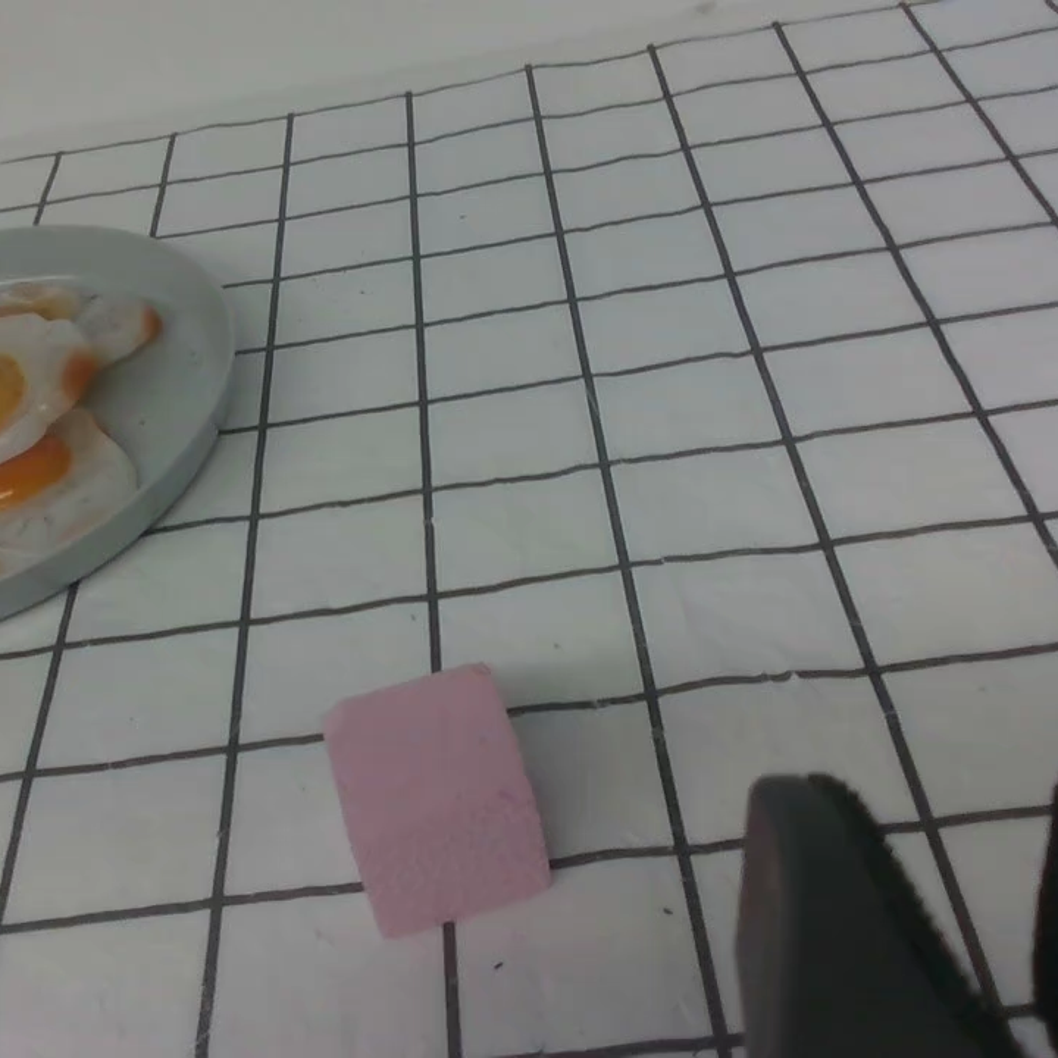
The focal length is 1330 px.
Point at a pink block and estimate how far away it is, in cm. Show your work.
Pixel: (420, 736)
Endpoints: (400, 684), (471, 913)
Apparent span = √((471 - 400)² + (913 - 684)²) = 240 px
Actual span ≈ 4.7 cm
Depth = focal length × actual span / apparent span = 1330 × 4.7 / 240 = 26.0 cm
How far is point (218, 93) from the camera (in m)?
0.56
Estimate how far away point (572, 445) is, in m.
0.36
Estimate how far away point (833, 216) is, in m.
0.42
